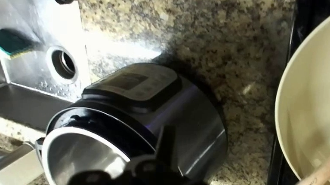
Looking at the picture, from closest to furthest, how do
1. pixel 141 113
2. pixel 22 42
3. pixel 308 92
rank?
1. pixel 308 92
2. pixel 141 113
3. pixel 22 42

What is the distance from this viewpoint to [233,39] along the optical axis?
47.0 centimetres

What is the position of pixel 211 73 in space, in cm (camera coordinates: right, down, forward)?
(7.6, -3.2, 51.6)

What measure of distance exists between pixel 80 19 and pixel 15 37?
0.472m

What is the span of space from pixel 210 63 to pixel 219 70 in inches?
0.71

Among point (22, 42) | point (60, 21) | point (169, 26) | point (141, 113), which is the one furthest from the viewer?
point (22, 42)

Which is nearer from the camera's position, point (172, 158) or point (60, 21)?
point (172, 158)

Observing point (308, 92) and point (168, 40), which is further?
point (168, 40)

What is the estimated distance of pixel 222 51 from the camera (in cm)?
49.0

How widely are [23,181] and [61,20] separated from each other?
0.415 metres

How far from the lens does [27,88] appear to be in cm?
110.3

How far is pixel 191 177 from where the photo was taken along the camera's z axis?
42.4 cm

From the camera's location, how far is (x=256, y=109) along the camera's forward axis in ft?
1.633

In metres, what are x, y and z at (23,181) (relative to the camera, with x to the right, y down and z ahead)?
(-0.332, 0.214, 0.790)

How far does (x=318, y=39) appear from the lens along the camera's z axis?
0.302 meters

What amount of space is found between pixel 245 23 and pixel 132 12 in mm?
198

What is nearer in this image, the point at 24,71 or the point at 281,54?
the point at 281,54

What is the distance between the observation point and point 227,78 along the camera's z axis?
50.3 cm

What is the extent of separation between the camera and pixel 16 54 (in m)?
0.969

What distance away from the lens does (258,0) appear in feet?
1.404

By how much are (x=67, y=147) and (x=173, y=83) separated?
0.585 feet

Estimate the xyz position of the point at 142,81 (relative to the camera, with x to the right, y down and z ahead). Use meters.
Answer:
(-0.030, -0.015, 0.444)

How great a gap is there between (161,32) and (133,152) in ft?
0.773
